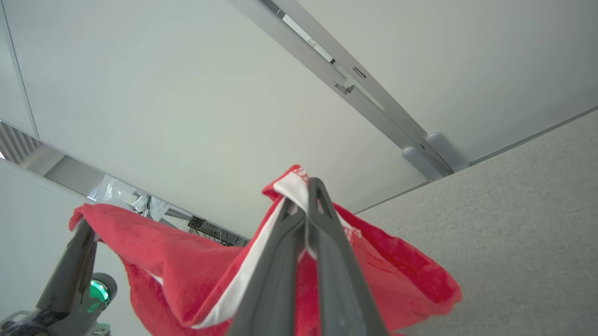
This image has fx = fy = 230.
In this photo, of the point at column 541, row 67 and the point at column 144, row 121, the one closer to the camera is the point at column 541, row 67.
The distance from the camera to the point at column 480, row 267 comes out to 241 millimeters.
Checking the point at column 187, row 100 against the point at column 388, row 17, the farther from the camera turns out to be the point at column 187, row 100.
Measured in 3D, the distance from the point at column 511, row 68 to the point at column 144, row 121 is 945 millimeters.
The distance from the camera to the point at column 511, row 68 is 425 millimeters.
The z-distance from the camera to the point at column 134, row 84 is 622 millimeters.
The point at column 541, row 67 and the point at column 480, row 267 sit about 433 millimeters from each other.
